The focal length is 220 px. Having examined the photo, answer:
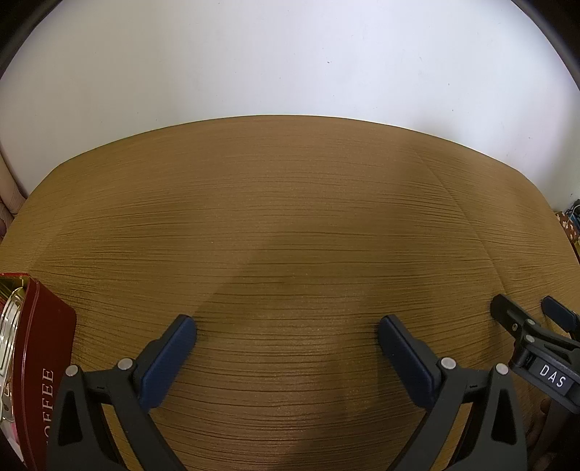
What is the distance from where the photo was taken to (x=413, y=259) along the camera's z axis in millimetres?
129

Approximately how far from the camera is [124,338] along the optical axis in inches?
3.76

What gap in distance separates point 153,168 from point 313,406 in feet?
0.89

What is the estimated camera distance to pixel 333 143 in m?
0.23

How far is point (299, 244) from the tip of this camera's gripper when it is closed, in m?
0.04

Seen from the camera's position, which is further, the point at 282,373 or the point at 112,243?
the point at 112,243

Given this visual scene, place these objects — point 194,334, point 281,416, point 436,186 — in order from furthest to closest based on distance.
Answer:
point 436,186 > point 194,334 > point 281,416

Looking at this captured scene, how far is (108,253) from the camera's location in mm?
135

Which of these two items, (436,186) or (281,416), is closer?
(281,416)

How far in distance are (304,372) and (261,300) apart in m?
0.04

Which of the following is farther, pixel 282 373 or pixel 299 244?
pixel 299 244

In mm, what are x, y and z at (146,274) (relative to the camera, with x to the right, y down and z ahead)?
(-93, 16, 124)

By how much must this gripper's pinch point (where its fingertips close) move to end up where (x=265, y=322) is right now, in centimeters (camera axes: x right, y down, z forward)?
(-1.1, 0.2, -2.4)

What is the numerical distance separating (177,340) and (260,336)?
41 mm

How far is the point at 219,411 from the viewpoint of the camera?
3.03 inches

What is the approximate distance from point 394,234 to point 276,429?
0.14m

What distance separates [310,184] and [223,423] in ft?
0.57

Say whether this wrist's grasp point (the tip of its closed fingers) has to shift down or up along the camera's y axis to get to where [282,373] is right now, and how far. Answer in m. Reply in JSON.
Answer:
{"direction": "down", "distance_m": 0.022}

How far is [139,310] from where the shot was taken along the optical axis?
10.8cm

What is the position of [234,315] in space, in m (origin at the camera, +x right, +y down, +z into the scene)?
(-0.028, 0.034, 0.109)

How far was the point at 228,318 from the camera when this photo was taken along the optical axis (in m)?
0.11

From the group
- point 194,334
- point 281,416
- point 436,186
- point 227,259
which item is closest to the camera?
point 281,416

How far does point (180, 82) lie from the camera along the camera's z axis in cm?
22.6

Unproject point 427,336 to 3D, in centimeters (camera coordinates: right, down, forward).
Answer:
(7.7, 4.8, 9.7)

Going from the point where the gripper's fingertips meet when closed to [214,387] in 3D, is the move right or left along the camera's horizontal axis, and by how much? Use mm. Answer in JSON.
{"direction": "left", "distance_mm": 34}

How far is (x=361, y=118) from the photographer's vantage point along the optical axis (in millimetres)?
286

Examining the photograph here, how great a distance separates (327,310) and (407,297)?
1.92 inches
